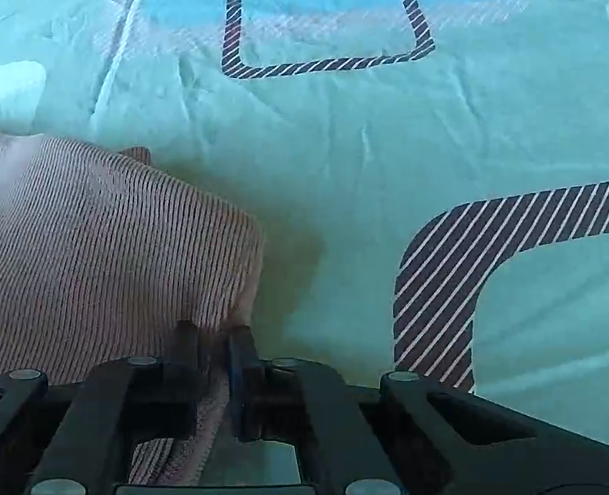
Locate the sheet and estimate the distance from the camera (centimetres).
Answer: [431, 143], 21.0 centimetres
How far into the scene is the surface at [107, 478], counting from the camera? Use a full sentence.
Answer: The camera sees the surface at [107, 478] at a depth of 6.0 centimetres.
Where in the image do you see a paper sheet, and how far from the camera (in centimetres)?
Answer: I can't tell, because I don't see any paper sheet.
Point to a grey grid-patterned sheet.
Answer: I can't tell, because I don't see any grey grid-patterned sheet.
